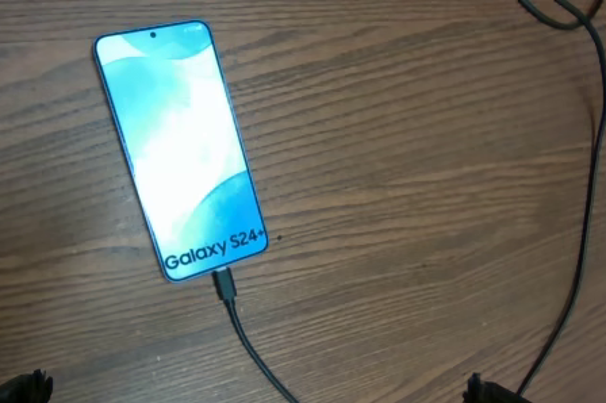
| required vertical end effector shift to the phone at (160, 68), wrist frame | 5.1 centimeters up |
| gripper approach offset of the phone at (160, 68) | 22.3 centimeters |
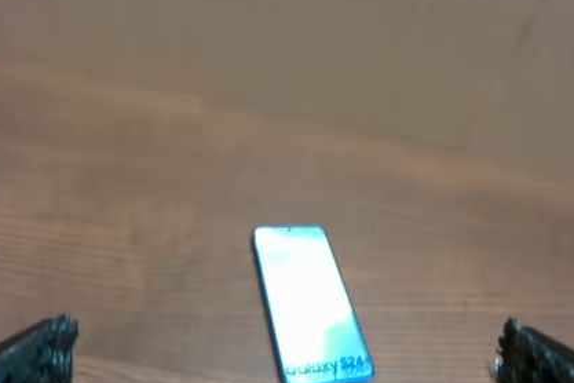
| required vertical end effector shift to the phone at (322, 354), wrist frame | 20.1 centimeters down |
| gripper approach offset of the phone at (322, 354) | 18.6 centimeters |
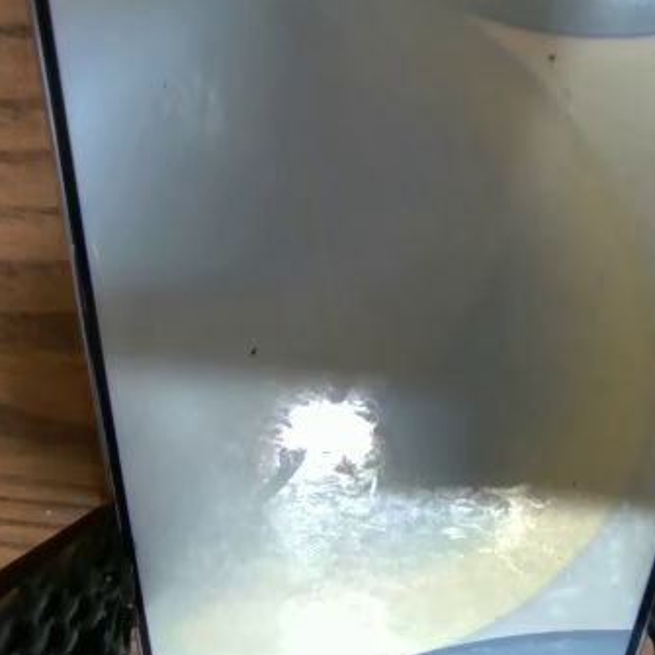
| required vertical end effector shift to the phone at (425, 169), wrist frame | 5.7 centimeters up |
